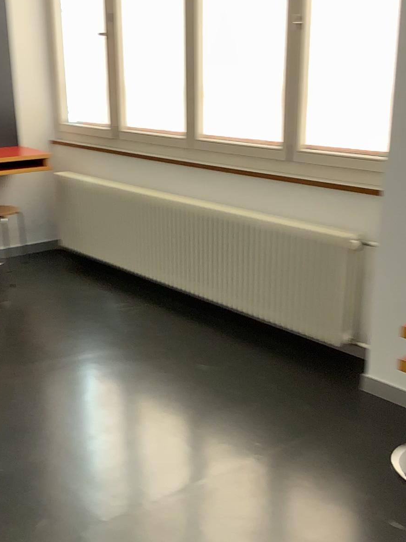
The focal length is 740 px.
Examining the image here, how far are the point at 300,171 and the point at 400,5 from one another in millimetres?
1203

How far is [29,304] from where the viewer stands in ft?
16.2

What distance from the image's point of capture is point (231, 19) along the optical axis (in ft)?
14.9

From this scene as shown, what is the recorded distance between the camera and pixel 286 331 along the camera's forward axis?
423 cm

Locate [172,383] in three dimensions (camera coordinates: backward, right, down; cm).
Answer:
(-369, -16, 57)

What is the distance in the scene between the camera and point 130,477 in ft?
9.31

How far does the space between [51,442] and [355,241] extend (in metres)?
1.82

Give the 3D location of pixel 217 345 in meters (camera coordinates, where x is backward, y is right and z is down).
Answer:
(-4.20, 0.08, 0.42)

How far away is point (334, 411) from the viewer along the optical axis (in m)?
3.39

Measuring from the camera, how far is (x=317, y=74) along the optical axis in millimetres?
4025

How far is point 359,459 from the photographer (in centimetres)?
297

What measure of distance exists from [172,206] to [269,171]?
0.78m

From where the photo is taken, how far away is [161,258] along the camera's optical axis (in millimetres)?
5004

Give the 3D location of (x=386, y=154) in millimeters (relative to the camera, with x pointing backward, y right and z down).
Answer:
(-3268, 792, -499)

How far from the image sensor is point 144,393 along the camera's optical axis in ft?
11.7
